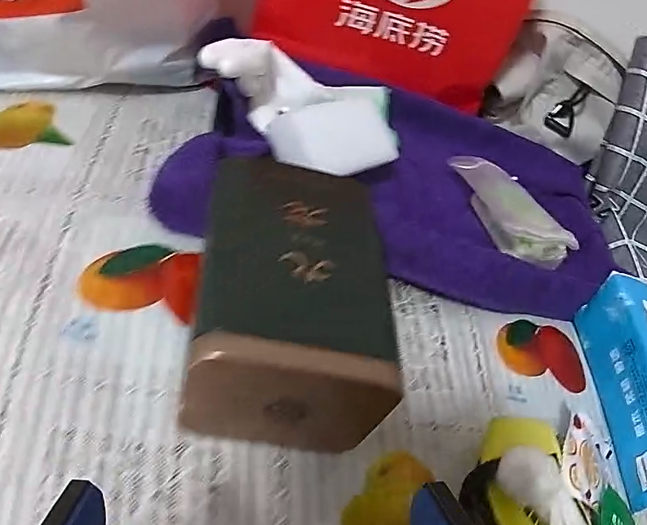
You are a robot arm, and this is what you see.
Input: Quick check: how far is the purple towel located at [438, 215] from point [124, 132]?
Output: 0.233 m
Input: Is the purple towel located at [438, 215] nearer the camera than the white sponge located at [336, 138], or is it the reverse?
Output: the white sponge
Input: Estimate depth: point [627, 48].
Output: 0.428 m
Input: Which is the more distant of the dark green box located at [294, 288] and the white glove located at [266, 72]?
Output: the white glove
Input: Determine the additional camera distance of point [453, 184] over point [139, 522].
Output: 0.247 m
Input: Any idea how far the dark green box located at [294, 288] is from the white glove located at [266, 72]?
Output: 0.229 m
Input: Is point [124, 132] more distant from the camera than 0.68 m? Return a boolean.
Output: false
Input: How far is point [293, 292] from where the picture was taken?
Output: 0.189 m
